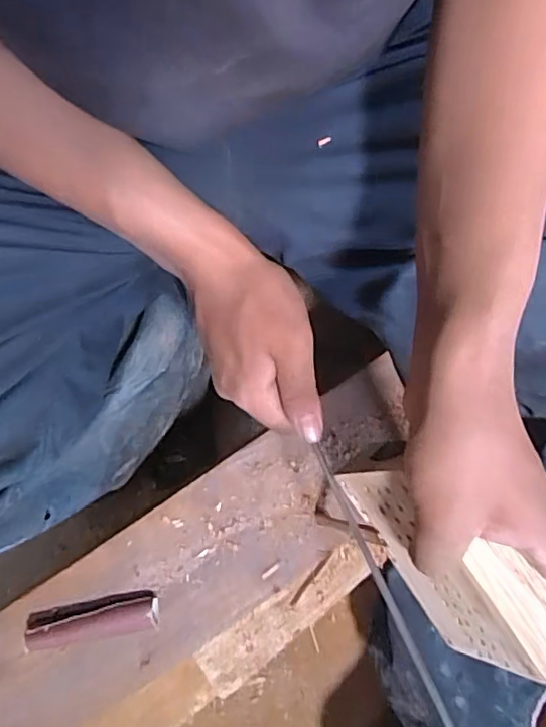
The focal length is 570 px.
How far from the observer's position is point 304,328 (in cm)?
33.3

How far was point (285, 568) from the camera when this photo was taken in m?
0.485

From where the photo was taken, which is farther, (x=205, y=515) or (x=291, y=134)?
(x=205, y=515)

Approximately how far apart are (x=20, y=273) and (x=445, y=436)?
0.247 metres

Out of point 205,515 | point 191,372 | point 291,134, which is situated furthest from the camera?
point 191,372

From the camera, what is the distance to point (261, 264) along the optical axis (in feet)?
1.097

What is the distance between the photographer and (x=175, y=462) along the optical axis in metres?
0.627

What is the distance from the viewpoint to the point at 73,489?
1.535 ft

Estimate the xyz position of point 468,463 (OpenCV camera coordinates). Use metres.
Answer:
(0.087, 0.043, 0.270)

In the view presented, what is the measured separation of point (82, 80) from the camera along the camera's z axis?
270mm

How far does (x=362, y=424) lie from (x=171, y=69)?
331mm

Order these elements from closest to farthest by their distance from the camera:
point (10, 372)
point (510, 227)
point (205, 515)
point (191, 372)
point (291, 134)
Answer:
point (510, 227)
point (10, 372)
point (291, 134)
point (205, 515)
point (191, 372)

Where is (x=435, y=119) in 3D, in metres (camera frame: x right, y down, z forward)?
(0.086, -0.130, 0.296)

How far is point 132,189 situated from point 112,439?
0.870 ft

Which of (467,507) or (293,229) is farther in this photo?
(293,229)

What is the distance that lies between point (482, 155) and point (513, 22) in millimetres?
66

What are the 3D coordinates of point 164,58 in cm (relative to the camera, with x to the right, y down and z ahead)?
(-5.4, -15.3, 26.6)

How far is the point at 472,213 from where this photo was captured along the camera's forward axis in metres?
0.279

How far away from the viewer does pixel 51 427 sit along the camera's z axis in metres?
0.343

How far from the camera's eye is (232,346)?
0.340 m

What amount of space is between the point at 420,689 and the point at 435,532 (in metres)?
0.334

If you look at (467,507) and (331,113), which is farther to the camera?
(331,113)

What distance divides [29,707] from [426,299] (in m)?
0.433
